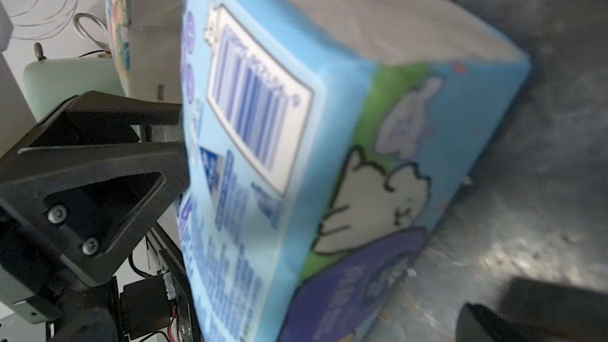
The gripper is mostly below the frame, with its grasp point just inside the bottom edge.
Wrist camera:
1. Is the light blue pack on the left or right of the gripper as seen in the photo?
right
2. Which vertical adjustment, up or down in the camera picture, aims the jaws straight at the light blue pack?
up
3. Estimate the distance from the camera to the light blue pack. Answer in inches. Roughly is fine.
2 inches
